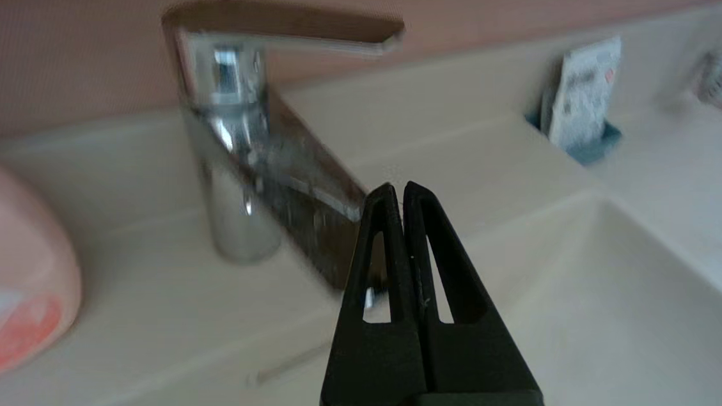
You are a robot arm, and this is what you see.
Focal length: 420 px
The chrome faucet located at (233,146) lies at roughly 211 mm from the camera.
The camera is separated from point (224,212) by 252 mm.
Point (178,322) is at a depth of 243 mm.
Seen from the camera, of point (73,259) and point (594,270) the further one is point (594,270).
